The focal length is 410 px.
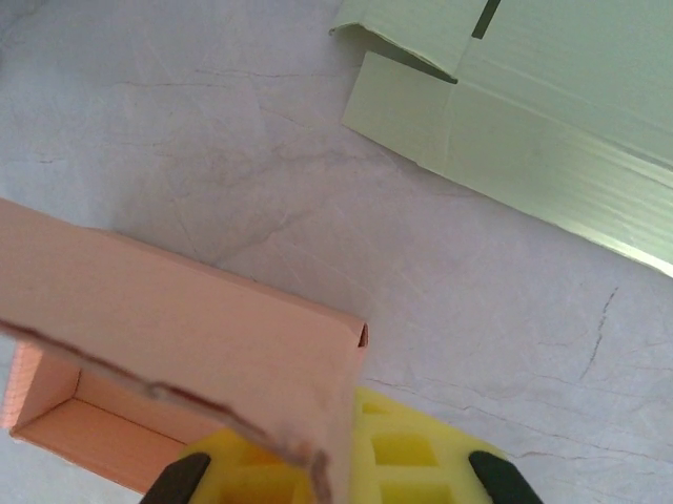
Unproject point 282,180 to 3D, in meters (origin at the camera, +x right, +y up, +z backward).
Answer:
(-0.025, 0.037, -0.208)

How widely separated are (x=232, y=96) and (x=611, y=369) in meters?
0.224

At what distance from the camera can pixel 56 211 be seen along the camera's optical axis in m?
0.232

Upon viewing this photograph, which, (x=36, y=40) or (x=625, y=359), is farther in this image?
(x=36, y=40)

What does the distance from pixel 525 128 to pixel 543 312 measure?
0.084m

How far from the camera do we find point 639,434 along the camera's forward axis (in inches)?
7.42

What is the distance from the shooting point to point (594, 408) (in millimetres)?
191

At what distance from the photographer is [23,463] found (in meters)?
0.250

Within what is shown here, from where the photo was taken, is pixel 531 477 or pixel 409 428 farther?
pixel 531 477

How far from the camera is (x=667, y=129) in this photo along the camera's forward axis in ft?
0.511

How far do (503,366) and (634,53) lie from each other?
14.1 centimetres

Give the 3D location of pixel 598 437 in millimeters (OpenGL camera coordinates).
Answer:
(125, -86, -192)

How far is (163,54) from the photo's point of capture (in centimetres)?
21.3

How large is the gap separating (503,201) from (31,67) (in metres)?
0.259

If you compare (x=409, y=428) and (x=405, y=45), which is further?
(x=405, y=45)

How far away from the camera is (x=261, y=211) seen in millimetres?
211

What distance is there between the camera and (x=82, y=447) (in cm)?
19.6
